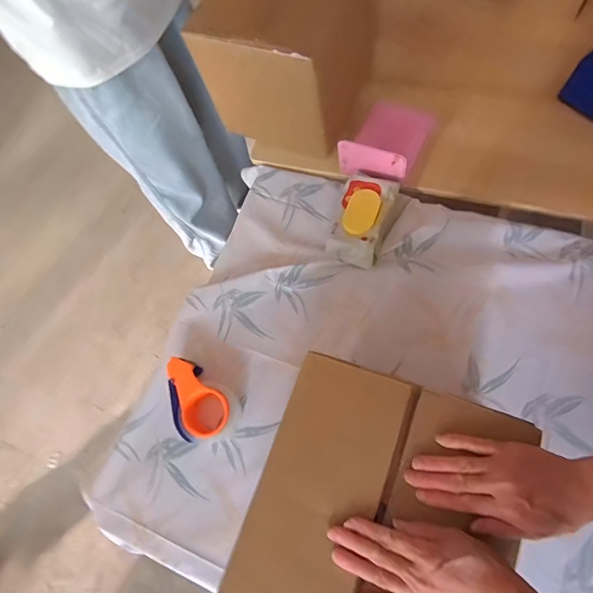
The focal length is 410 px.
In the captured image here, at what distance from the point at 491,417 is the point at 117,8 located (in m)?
0.790

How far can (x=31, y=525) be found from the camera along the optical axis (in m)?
1.168

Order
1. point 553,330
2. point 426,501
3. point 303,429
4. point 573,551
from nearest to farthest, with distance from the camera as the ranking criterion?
point 426,501 < point 303,429 < point 573,551 < point 553,330

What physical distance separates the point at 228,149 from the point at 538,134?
0.759 metres

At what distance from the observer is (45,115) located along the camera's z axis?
1507 millimetres

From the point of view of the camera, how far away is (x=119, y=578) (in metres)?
1.121

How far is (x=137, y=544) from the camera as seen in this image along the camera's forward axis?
69.7 cm

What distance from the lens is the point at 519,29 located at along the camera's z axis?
0.929 metres

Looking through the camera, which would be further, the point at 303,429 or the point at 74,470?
the point at 74,470

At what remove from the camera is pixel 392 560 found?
0.396 meters

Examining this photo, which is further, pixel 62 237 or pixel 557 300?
pixel 62 237

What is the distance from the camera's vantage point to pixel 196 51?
2.517 ft

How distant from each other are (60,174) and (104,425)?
2.971 feet

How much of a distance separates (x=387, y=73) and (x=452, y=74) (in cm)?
13.5

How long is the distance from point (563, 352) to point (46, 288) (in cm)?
148.1

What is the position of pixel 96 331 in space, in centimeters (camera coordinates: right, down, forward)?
(-65.5, 11.4, 135.5)

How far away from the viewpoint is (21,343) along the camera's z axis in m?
1.342

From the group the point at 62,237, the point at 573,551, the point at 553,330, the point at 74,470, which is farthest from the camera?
the point at 62,237

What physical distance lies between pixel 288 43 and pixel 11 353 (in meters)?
1.247

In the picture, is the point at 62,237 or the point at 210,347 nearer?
the point at 210,347

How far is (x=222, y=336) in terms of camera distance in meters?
0.778

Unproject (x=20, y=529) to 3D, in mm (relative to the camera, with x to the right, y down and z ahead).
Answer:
(-779, 657, 1164)

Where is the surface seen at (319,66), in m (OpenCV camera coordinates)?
(0.051, -0.499, 0.897)
